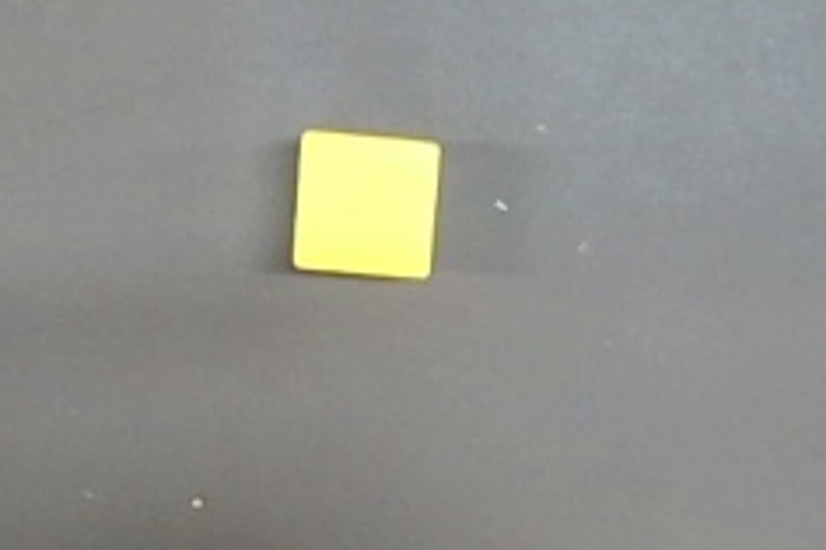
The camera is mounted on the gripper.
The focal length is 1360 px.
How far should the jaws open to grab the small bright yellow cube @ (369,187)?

1.9 in.

